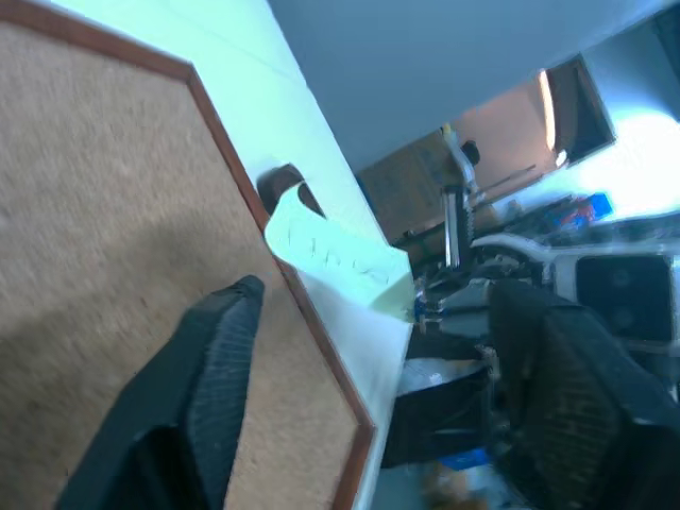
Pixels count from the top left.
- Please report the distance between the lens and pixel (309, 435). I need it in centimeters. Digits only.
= 23.9
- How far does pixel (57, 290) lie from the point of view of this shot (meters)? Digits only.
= 0.135
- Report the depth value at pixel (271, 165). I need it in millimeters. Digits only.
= 396
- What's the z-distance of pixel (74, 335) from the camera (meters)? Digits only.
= 0.135
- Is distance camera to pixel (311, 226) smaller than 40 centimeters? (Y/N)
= Y
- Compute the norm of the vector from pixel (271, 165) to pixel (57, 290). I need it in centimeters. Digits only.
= 28.0
